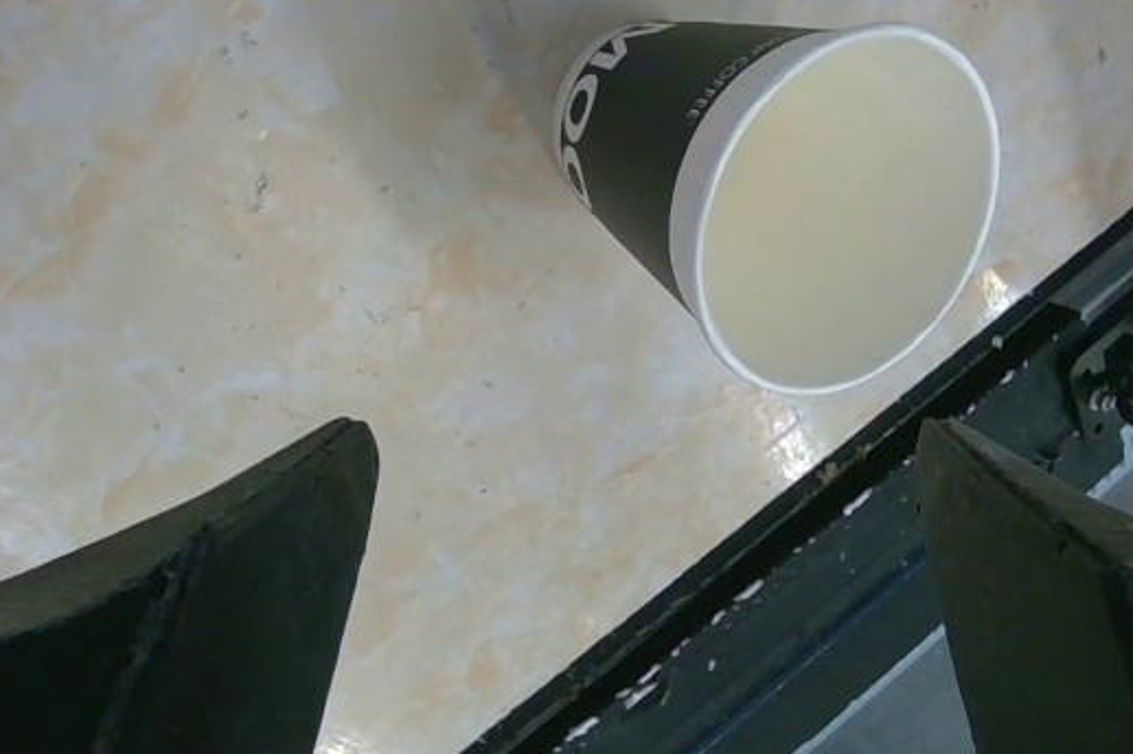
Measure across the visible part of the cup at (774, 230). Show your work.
Real size ≈ 8.3 cm
Opposite edges: (773, 388), (777, 27)
Size in pixels = sqrt((777 - 773)^2 + (388 - 27)^2) = 361 px
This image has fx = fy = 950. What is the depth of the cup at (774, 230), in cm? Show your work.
Distance from the camera = focal length * real size / size in pixels = 950 * 8.3 / 361 = 21.8 cm
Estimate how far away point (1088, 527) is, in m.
0.10
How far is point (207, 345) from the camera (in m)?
0.27
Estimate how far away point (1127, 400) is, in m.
0.48
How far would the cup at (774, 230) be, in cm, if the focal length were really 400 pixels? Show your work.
Distance from the camera = focal length * real size / size in pixels = 400 * 8.3 / 361 = 9.2 cm
